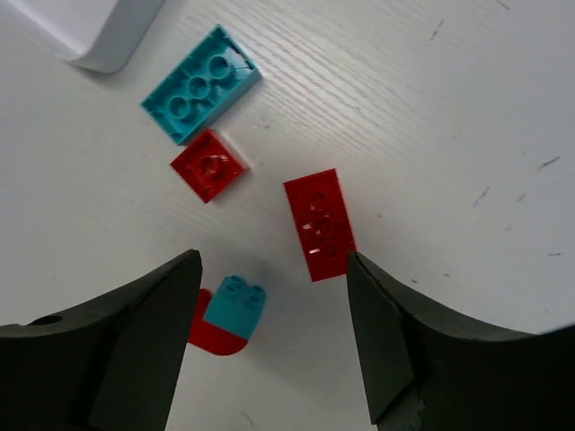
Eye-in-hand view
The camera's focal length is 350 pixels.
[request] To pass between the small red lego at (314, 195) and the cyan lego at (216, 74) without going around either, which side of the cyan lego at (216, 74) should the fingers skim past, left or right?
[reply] right
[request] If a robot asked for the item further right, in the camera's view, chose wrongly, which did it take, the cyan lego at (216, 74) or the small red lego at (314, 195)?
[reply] the cyan lego
